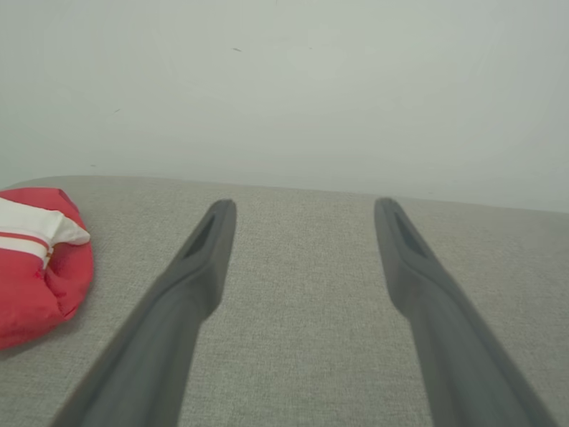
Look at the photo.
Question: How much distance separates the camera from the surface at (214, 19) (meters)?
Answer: 0.528 meters

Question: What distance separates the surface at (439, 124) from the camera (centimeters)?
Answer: 58.2 centimeters

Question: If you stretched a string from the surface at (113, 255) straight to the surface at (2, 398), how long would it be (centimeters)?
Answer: 13.4 centimeters

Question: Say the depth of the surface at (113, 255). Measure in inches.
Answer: 13.2 inches

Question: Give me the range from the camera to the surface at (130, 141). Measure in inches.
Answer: 25.3 inches

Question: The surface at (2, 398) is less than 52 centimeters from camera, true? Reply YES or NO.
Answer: YES

